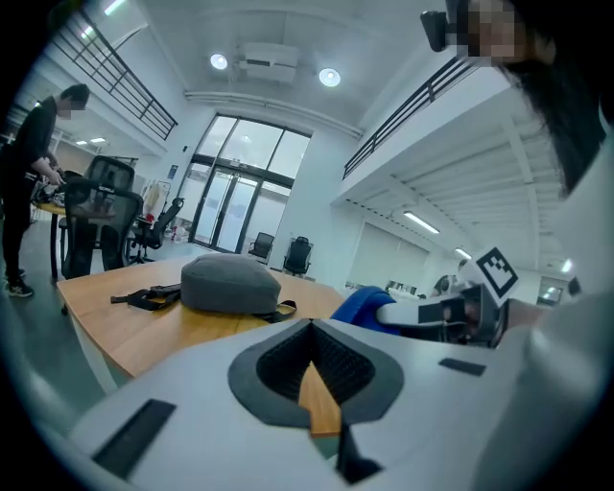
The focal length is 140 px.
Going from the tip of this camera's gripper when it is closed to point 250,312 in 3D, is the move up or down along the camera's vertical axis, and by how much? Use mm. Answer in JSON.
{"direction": "down", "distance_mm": 151}

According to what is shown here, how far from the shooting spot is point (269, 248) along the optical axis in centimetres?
395.2

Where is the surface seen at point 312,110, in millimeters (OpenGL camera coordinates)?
(92, 4127, -3463)

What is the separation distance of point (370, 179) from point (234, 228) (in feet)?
12.452

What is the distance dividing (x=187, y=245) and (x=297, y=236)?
319.6 cm

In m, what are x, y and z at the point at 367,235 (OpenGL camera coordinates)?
(1.871, 0.339, -4.430)

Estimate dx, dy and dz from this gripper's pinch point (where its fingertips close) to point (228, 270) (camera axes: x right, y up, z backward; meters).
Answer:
(-0.241, -0.019, -0.276)

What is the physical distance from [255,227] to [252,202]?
0.763 meters

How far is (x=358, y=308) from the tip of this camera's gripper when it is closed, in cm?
7.1

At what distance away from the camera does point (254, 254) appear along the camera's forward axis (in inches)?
147.01

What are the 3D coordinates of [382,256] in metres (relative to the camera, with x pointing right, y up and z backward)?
(2.445, -0.353, -4.550)

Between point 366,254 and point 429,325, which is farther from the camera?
point 366,254

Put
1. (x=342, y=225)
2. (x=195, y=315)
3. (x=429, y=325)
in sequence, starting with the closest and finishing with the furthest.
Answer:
(x=429, y=325) → (x=195, y=315) → (x=342, y=225)

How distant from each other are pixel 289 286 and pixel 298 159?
4505mm

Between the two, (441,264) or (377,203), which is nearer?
(377,203)

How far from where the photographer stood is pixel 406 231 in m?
4.551

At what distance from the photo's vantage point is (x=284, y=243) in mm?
4009

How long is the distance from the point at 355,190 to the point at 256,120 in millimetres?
4360

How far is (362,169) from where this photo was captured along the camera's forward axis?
2.533m

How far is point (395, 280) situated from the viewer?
4.725 m

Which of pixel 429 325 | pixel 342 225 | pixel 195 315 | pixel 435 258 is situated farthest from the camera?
pixel 435 258

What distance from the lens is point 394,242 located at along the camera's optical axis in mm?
4592

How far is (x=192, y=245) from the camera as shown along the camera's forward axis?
363.0cm

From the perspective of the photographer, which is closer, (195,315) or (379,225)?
(195,315)

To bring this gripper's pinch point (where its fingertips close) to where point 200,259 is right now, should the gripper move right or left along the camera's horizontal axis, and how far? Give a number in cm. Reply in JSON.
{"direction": "left", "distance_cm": 32.9}

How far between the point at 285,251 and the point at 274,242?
0.399 meters

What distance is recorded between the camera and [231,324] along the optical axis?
1.129ft
